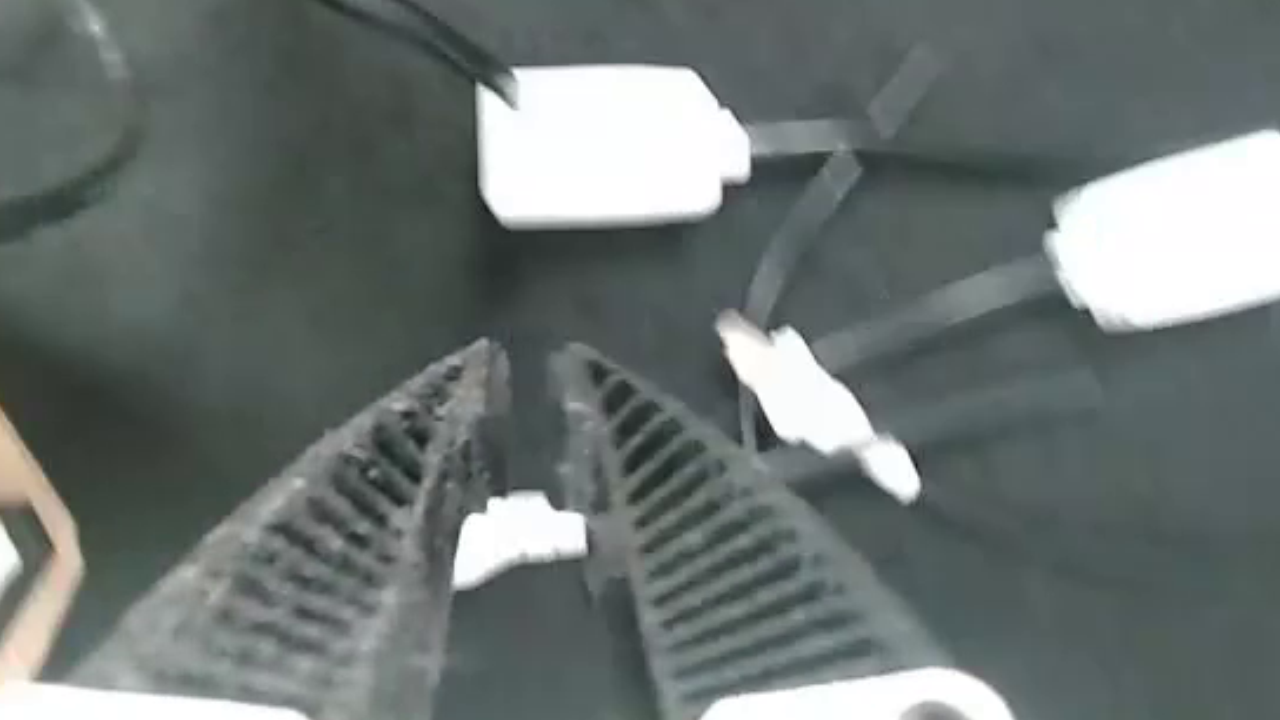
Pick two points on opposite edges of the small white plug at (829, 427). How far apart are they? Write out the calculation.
Physical size ≈ 5.9 cm
Opposite edges: (722, 315), (897, 499)
Apparent size = sqrt((897 - 722)^2 + (499 - 315)^2) = 254 px
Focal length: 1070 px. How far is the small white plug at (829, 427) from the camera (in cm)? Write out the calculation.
Distance = focal length * physical size / apparent size = 1070 * 5.9 / 254 = 24.9 cm
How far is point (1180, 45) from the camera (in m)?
0.263
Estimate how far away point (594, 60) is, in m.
0.252
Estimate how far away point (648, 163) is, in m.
0.230
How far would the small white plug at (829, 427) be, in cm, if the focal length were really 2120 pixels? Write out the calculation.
Distance = focal length * physical size / apparent size = 2120 * 5.9 / 254 = 49.2 cm
